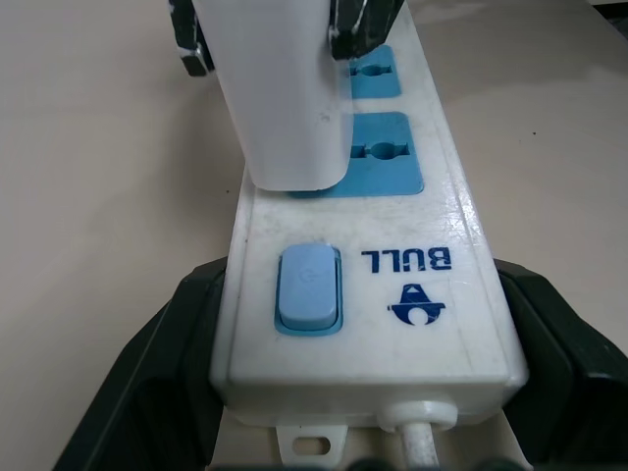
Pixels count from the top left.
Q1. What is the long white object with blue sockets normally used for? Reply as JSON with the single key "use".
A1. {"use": "supplying electricity to several plugged-in devices from one wall outlet"}

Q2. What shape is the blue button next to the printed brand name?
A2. It is a rectangle with rounded corners.

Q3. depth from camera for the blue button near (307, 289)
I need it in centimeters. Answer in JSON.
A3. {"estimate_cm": 7.3}

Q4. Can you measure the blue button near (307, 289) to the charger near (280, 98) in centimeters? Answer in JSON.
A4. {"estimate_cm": 3.5}

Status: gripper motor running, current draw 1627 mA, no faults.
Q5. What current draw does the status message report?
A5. 1627 mA

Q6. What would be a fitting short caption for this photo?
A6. Gripper over a white BULL power strip

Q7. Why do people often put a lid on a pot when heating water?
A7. A lid traps heat and steam, so the water boils sooner.

